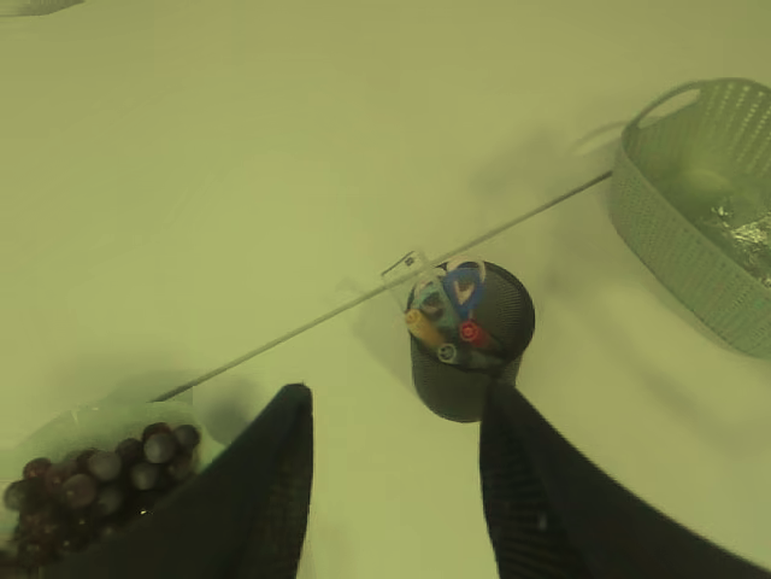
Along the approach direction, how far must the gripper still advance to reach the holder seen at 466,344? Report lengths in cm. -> ~22.7 cm
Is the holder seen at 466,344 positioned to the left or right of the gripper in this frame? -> right
